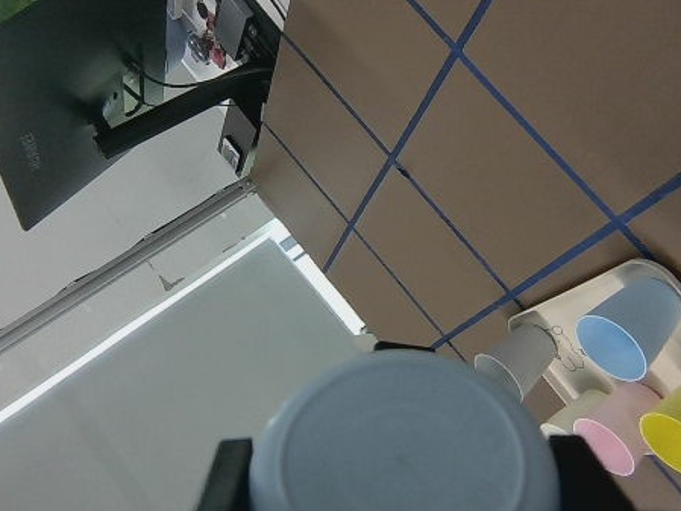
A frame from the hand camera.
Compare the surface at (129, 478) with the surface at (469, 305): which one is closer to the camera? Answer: The surface at (469, 305).
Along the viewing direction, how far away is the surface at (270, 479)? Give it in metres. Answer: 0.13 metres.
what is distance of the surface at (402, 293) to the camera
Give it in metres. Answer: 1.15 metres.
